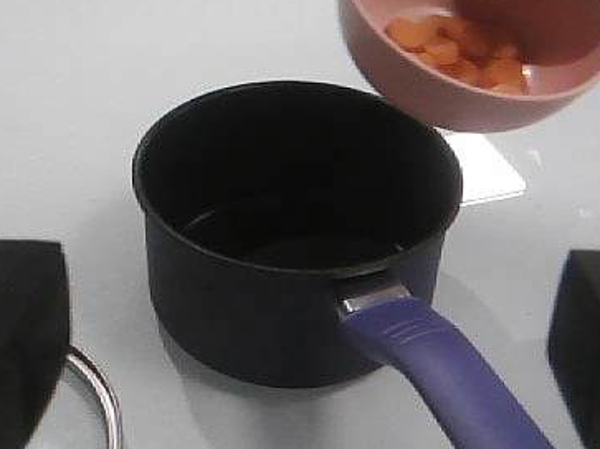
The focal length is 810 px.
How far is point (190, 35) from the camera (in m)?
0.731
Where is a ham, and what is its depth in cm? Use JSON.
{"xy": [460, 51], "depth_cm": 40.4}
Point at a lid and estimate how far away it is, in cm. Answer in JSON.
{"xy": [85, 446], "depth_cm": 37.3}
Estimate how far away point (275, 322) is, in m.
0.371
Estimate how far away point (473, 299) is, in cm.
46.3
